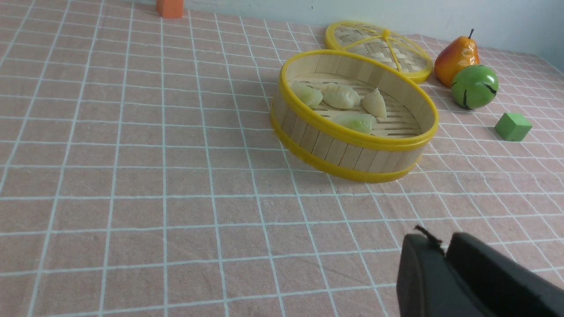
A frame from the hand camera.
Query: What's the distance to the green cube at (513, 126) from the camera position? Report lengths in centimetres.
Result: 67.4 cm.
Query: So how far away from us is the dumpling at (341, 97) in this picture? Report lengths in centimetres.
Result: Somewhere near 56.3 cm.
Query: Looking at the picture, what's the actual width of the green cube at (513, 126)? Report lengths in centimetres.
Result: I'd put it at 5.0 cm.
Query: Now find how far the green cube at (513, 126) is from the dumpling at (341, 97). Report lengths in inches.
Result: Roughly 12.8 in.
